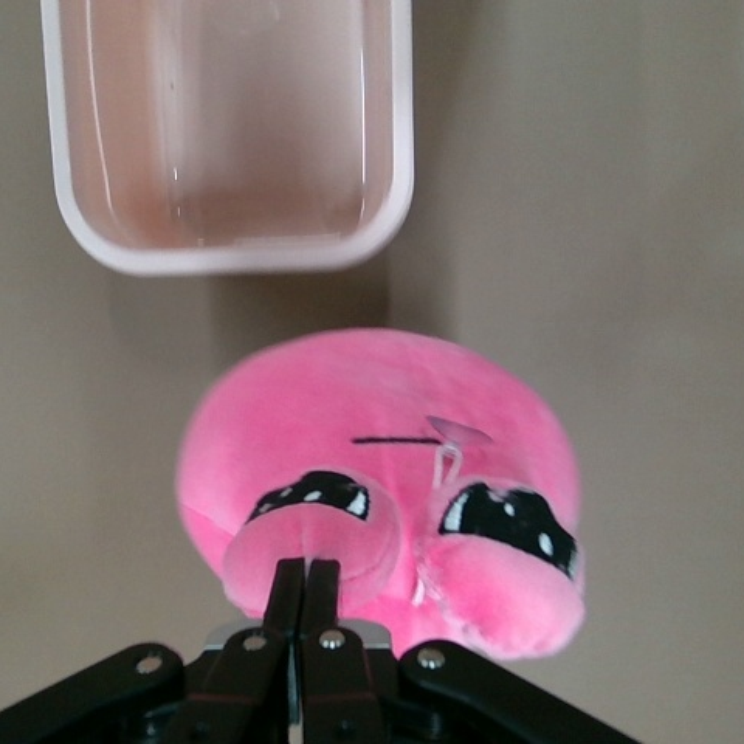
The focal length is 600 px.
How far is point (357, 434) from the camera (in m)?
0.207
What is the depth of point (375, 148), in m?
0.501
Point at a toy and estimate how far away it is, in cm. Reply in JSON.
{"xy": [386, 453], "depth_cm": 20.2}
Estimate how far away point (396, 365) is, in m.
0.225
